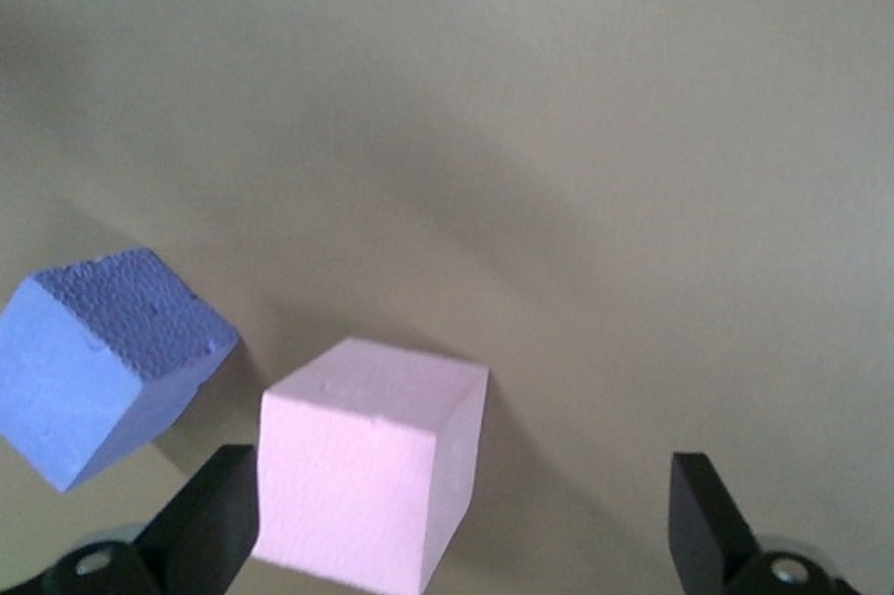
> I need the purple block at pixel x=102, y=346 at the pink block at pixel x=368, y=449. Do I move it left or right in the picture?
right
> To reach the purple block at pixel x=102, y=346, which vertical direction in the picture must the pink block at pixel x=368, y=449 travel?
up
